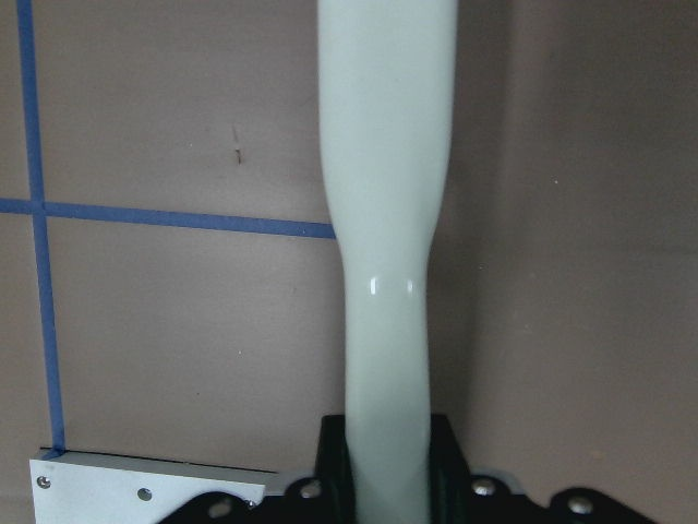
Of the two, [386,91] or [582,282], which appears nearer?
[386,91]

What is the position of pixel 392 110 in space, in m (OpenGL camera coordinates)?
(0.011, 0.043, -0.141)

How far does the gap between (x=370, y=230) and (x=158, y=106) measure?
9.51 inches

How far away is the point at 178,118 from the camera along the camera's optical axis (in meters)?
0.33

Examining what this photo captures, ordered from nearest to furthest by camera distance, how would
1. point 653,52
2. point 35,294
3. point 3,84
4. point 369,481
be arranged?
1. point 369,481
2. point 653,52
3. point 3,84
4. point 35,294

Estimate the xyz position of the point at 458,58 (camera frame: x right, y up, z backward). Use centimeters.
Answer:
(6.5, 12.5, -30.8)

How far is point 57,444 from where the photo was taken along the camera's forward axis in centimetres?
39.5

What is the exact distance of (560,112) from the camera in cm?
31.2

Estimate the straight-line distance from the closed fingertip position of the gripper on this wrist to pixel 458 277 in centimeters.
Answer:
19.7

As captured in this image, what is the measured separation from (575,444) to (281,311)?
0.23 metres

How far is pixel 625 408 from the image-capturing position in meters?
0.36

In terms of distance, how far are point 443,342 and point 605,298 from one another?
111 millimetres

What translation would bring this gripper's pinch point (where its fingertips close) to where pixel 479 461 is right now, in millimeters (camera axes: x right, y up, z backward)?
(82, -88, -213)

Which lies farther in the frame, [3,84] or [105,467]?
[105,467]

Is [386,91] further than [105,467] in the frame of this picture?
No

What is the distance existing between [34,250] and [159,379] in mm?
127

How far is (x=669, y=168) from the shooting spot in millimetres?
315

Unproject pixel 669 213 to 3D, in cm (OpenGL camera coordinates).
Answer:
(20.2, 3.2, -32.2)

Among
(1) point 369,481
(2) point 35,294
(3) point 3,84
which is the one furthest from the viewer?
(2) point 35,294

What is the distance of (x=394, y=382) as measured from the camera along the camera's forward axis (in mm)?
141

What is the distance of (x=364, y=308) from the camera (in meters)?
0.15

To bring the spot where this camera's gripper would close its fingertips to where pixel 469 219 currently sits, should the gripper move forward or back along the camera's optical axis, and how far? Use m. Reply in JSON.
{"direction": "forward", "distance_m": 0.171}

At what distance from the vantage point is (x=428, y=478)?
0.467 feet

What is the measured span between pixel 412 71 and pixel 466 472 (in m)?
0.11

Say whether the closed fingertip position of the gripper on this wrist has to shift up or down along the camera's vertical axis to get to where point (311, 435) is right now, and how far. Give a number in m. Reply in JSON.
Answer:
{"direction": "down", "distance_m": 0.070}

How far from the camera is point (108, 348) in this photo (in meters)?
0.37

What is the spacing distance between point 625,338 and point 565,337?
0.131ft
